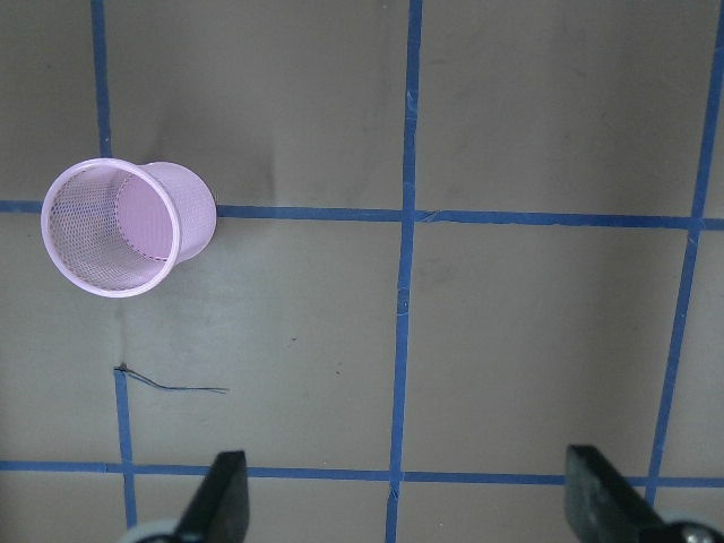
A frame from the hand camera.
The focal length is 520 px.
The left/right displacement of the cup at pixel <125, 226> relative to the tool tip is 210 mm left.
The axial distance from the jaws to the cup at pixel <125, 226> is 278 mm.
